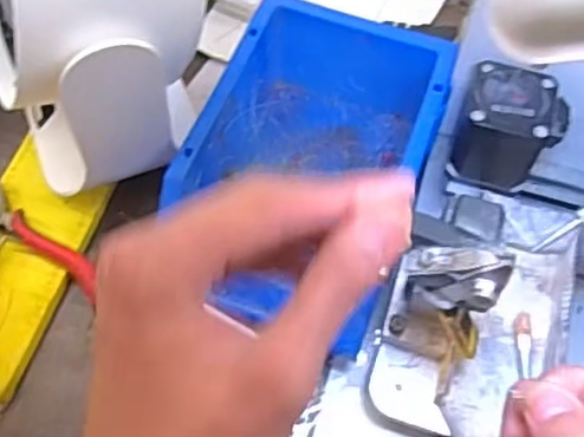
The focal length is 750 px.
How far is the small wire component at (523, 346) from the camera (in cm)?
38.4
